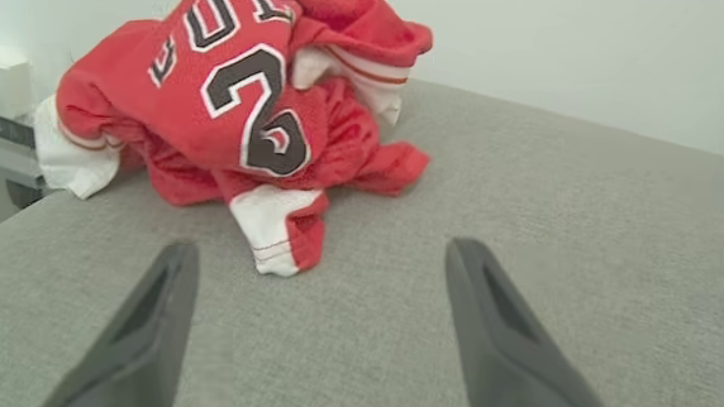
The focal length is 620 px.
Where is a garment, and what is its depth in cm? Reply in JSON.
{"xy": [248, 130], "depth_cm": 26.3}
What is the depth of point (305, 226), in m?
0.307
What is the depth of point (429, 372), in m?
0.250
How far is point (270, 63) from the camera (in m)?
0.271
